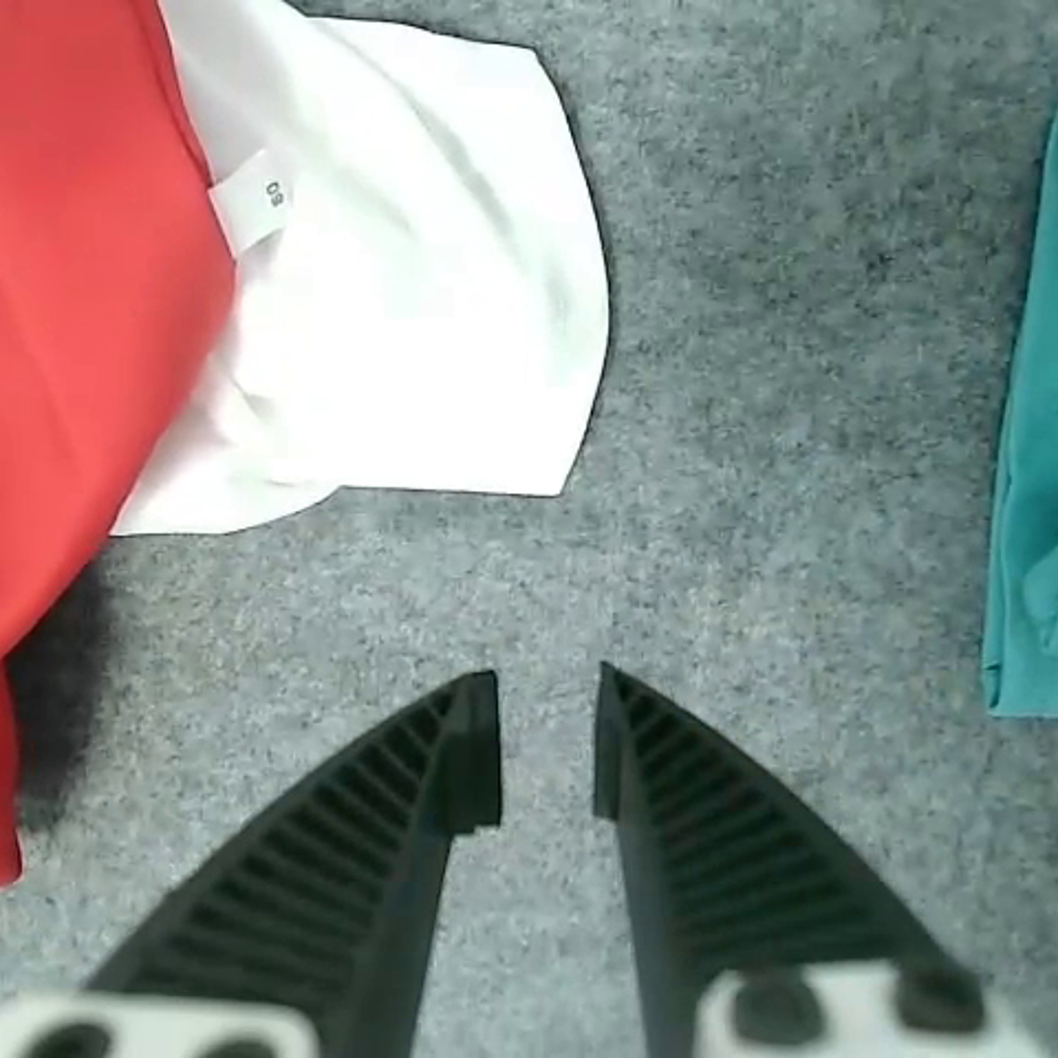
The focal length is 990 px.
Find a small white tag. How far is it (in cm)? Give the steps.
Pixel: (254, 197)
Opposite edges: (231, 172), (272, 233)
Span in pixels = √((272 - 231)² + (233 - 172)²) = 73 px
Actual span ≈ 1.3 cm
Distance from the camera = focal length · actual span / span in pixels = 990 · 1.3 / 73 = 17.6 cm
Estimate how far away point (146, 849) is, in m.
0.25
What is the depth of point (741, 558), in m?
0.22
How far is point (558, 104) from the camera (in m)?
0.21
